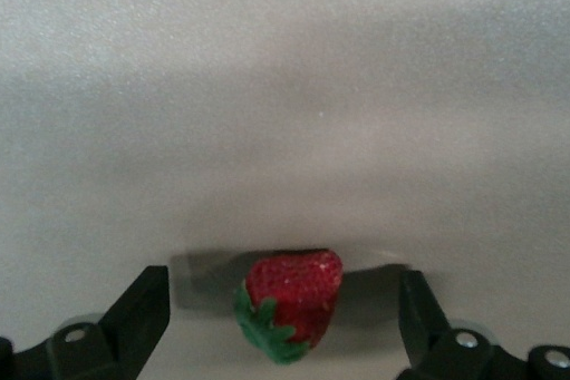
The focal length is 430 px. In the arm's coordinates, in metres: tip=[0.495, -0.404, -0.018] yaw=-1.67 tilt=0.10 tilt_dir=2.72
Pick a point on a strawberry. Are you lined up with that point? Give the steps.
Strawberry: pixel (287, 296)
Going straight down, the gripper lands at: (284, 297)
Gap right in the picture ~ 0.004 m
Gap up in the picture ~ 0.019 m
Picture right, in the arm's axes = (cos(yaw), sin(yaw)) = (cos(-1.67), sin(-1.67)) = (-0.099, -0.995)
Picture up, in the arm's axes = (-sin(yaw), cos(yaw)) = (0.995, -0.099)
Move = gap right * picture right + gap up * picture up = 0.004 * (-0.099, -0.995) + 0.019 * (0.995, -0.099) = (0.019, -0.006) m
Target = tip + move = (0.495, -0.404) + (0.019, -0.006) = (0.514, -0.410) m
Distance to move = sqrt(0.019**2 + (-0.006)**2) = 0.01992 m
Lined up (within 0.02 m)? 0.01992 < 0.02, so yes
